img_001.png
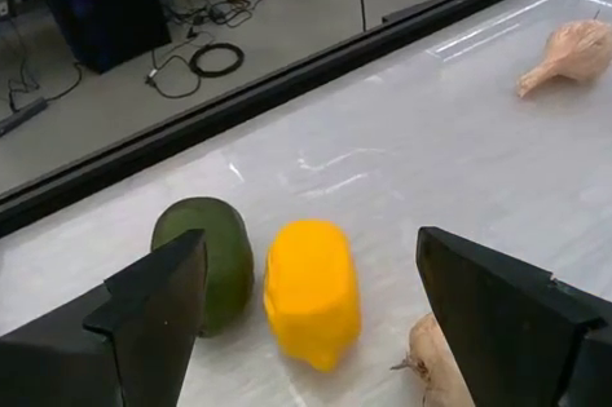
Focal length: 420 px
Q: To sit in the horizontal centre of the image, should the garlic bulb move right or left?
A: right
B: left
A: B
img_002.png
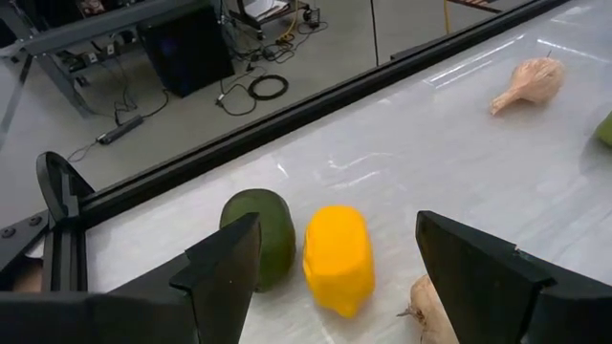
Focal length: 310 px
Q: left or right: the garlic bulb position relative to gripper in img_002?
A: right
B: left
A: A
